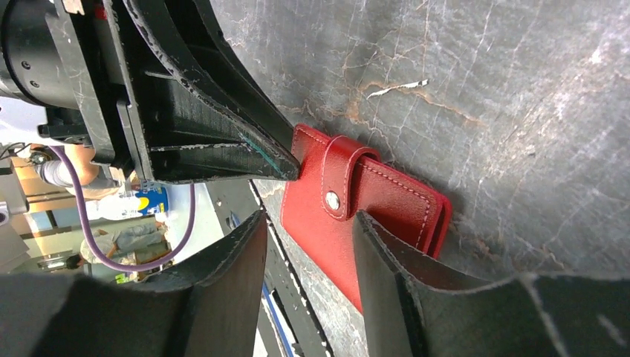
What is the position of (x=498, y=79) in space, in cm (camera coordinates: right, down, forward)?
(6.0, -3.2, 10.2)

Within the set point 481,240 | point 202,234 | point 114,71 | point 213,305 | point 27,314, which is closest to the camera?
point 27,314

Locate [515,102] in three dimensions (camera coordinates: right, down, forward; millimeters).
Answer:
(63, -24, 99)

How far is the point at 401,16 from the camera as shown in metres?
0.131

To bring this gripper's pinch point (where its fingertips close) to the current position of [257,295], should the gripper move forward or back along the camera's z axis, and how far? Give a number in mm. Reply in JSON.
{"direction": "back", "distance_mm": 37}

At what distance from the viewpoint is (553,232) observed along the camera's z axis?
95 mm

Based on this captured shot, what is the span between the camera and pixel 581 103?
86 millimetres

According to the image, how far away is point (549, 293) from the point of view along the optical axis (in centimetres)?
3.3

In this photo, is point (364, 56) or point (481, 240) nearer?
point (481, 240)

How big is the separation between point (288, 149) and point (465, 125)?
10.9 centimetres

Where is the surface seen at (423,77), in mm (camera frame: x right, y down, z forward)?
(43, -40, 127)

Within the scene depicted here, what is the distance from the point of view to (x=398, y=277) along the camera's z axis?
7.3cm

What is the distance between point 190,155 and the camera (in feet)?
0.589

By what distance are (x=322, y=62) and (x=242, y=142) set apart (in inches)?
2.52

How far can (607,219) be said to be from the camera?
8.4 centimetres

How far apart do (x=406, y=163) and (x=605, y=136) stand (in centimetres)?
6.7

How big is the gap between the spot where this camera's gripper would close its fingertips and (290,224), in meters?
0.057

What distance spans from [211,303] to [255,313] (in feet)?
0.174

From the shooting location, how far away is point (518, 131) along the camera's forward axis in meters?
0.100

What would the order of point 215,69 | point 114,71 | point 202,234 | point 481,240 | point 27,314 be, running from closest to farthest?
point 27,314
point 481,240
point 114,71
point 215,69
point 202,234

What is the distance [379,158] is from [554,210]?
71 millimetres

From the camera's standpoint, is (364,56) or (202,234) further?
(202,234)

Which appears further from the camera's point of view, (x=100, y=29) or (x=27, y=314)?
(x=100, y=29)

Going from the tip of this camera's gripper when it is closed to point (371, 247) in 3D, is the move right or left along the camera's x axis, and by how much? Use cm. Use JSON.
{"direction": "right", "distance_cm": 2.0}

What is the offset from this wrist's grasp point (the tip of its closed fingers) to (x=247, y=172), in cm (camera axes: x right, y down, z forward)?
(-3.7, -2.1, 3.7)

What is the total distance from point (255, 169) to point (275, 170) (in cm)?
1.2

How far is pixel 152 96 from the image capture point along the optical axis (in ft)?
0.496
